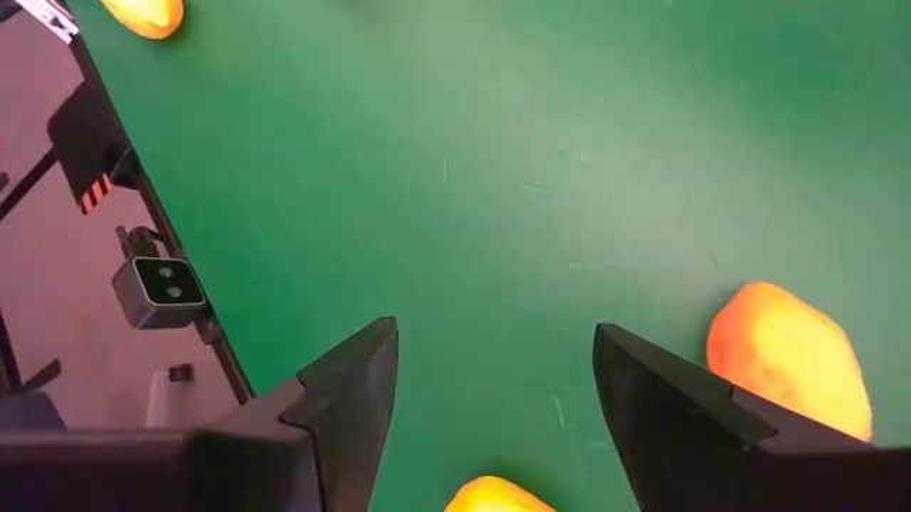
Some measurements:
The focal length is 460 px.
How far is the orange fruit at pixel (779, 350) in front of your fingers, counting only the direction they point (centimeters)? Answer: 6.0 centimeters ahead.
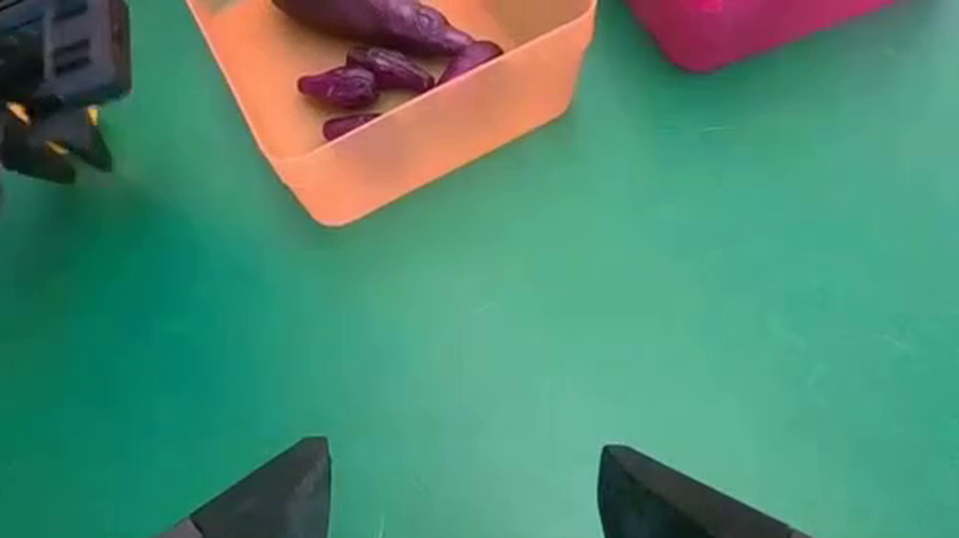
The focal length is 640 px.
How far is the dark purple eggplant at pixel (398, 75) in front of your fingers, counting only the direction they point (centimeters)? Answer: 32.6 centimeters ahead.
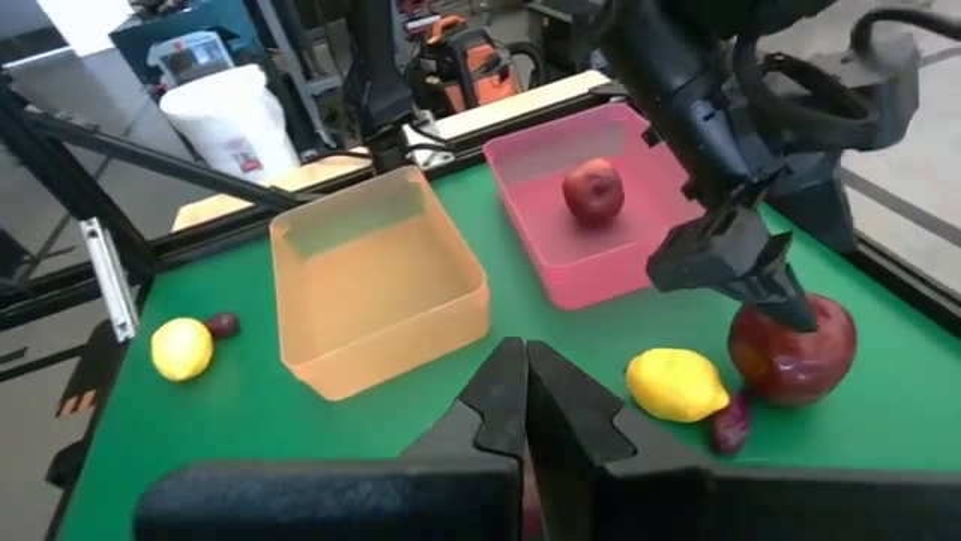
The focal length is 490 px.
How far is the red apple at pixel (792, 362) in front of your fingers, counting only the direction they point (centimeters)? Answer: 17.2 centimeters ahead.
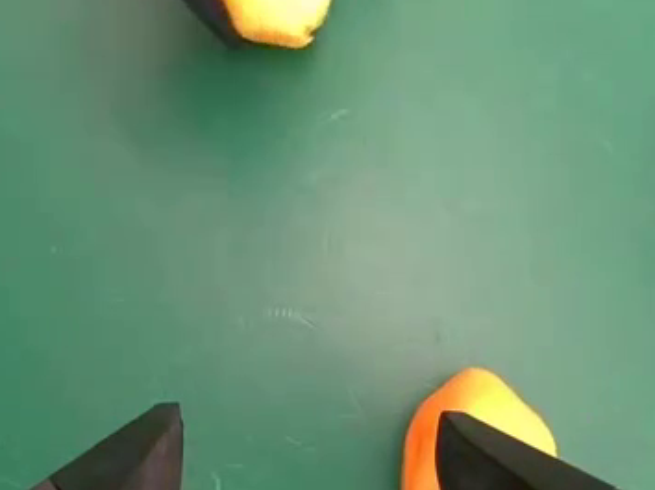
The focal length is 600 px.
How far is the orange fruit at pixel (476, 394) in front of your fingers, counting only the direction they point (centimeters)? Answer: 9.1 centimeters ahead.
